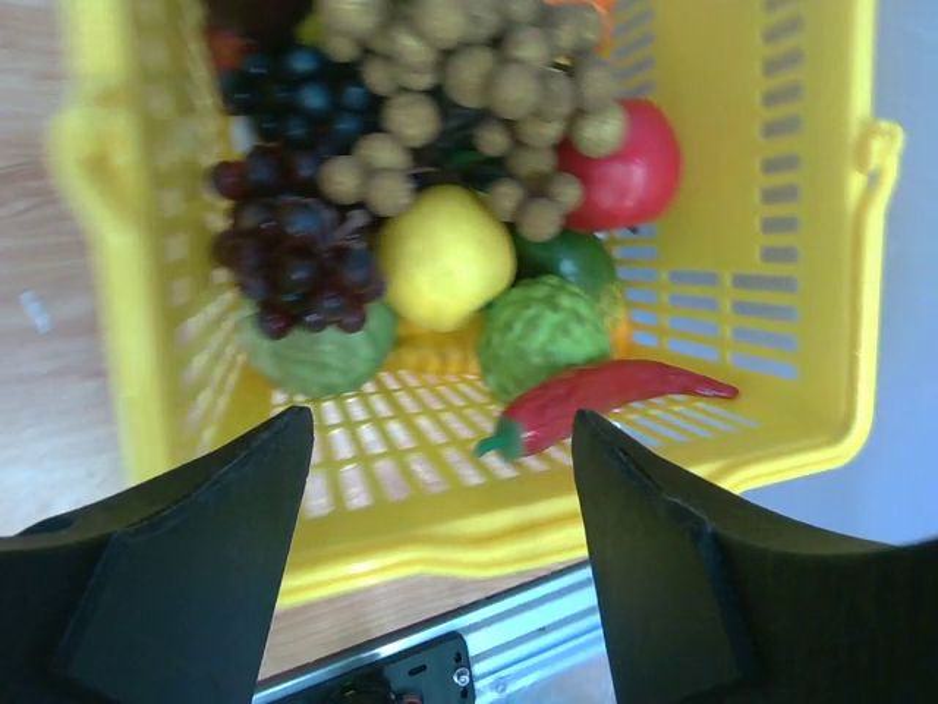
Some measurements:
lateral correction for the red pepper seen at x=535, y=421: Right: 0.04 m
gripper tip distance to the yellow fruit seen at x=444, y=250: 0.16 m
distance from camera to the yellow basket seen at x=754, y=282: 0.32 m
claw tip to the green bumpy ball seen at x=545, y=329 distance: 0.17 m
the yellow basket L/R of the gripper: Right
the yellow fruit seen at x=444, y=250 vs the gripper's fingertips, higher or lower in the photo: Higher
